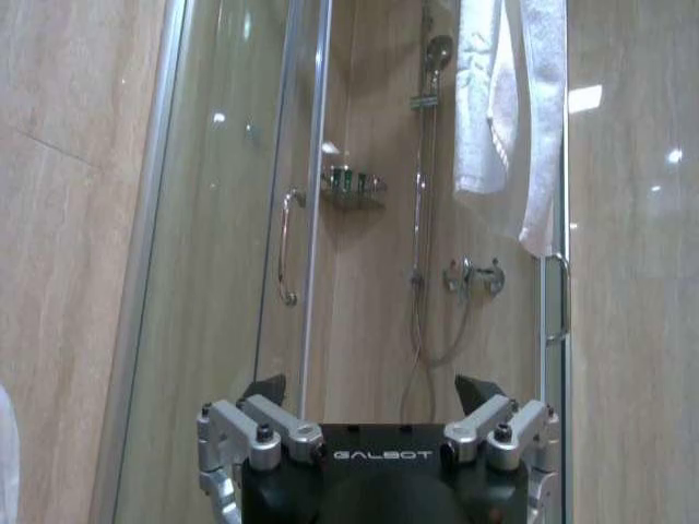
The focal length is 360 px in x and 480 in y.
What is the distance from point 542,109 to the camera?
18.37 inches

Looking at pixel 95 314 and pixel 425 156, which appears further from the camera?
pixel 425 156

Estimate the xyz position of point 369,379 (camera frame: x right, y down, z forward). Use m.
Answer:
(0.074, 0.318, 1.317)

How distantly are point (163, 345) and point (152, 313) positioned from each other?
0.219 ft

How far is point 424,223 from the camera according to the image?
1314mm

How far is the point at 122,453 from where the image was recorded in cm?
68.2

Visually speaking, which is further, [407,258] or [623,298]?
[407,258]

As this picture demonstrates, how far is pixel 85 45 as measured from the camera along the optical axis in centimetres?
69.2

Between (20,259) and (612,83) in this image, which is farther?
(612,83)

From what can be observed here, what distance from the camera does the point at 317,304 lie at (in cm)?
137.8

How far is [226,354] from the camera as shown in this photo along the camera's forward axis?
599 mm

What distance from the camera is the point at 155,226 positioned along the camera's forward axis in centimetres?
75.7

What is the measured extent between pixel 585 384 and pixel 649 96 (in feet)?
2.190

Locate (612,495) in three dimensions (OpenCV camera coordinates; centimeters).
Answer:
(67.2, 44.4, 89.9)

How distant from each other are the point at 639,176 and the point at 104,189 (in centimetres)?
136.4

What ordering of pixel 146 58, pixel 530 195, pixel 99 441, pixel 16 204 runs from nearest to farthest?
pixel 530 195 → pixel 16 204 → pixel 99 441 → pixel 146 58

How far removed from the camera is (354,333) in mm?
1386

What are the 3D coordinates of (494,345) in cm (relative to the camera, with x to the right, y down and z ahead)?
(45.9, 19.3, 112.6)

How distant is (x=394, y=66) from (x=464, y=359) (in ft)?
3.105

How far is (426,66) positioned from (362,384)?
963 millimetres

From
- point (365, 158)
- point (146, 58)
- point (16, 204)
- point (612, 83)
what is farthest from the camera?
point (365, 158)

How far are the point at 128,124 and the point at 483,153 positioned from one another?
2.336 feet

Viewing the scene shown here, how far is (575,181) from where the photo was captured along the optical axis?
1.100 metres
